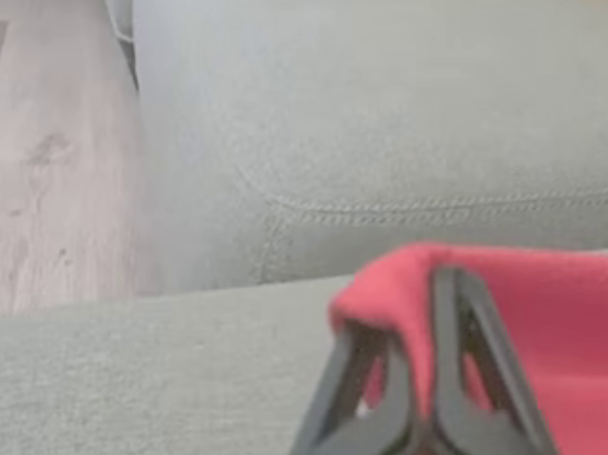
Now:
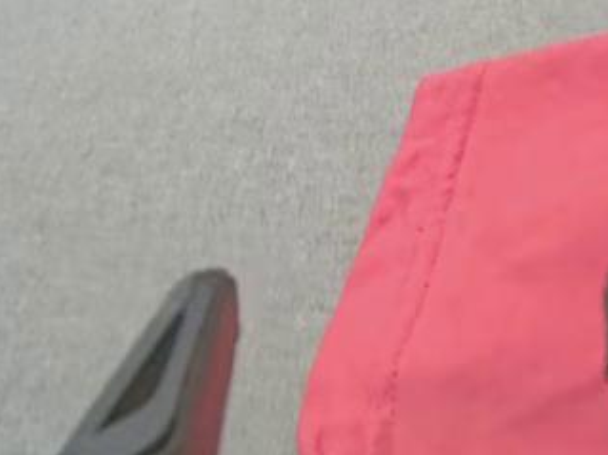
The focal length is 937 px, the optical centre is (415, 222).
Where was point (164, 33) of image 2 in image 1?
out of view
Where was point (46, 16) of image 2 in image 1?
out of view
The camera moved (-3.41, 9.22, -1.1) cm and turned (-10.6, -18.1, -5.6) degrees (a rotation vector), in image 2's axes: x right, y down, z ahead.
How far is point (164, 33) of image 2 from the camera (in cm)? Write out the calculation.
Same point in image 1: out of view, so can't triangulate
Depth by eye ≈ 31.2 cm
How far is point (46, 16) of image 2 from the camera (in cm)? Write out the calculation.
Same point in image 1: out of view, so can't triangulate
Depth by eye ≈ 33.6 cm
